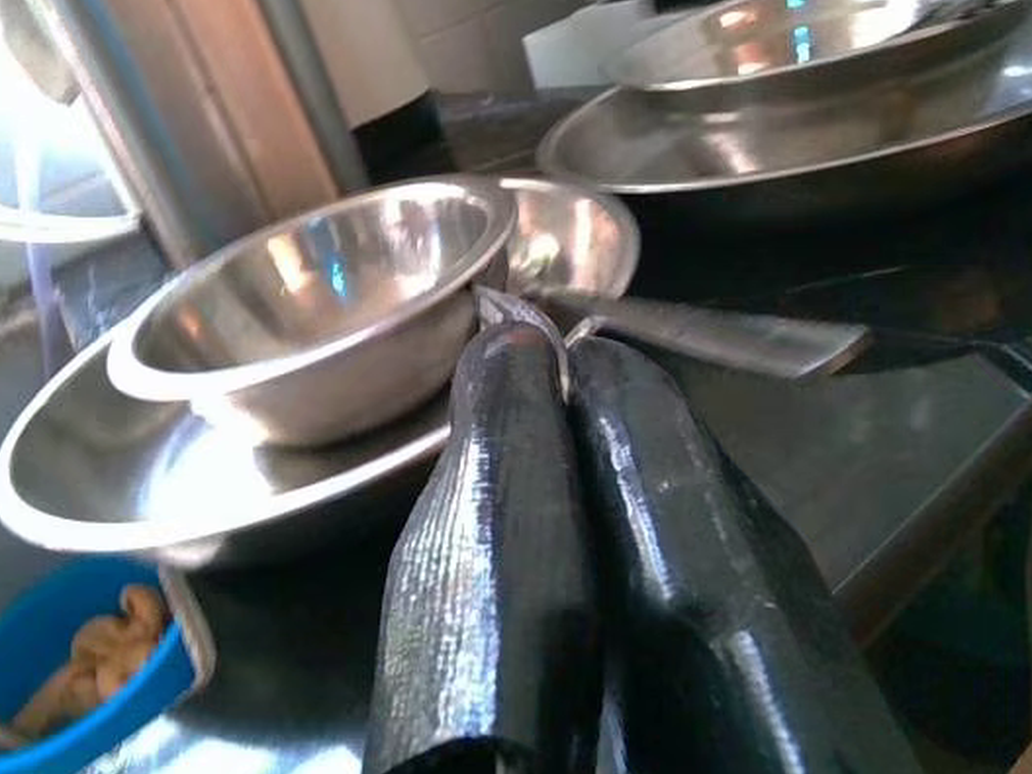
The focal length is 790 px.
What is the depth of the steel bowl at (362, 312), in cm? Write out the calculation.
Real size ~ 9.3 cm
Edge pixels: (133, 395), (504, 261)
Size in the image = sqrt((504 - 133)**2 + (395 - 261)**2) = 394 px
Distance = focal length * real size / size in the image = 790 * 9.3 / 394 = 18.6 cm
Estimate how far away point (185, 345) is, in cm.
23.1
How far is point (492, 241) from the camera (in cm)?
19.0
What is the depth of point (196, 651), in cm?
17.5
